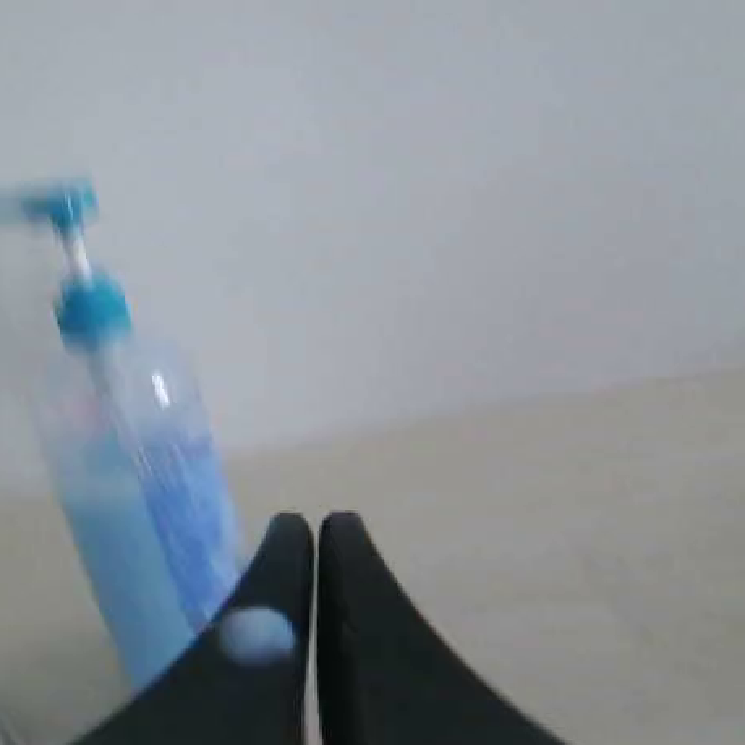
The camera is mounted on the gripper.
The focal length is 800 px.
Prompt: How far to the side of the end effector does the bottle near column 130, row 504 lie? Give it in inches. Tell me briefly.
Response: Just about 3.7 inches left.

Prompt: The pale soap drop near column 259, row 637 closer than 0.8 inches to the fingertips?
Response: No

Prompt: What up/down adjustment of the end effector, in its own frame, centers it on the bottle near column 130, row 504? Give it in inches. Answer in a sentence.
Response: Shift 5.3 inches down.

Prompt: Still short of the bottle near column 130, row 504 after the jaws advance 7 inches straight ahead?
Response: Yes

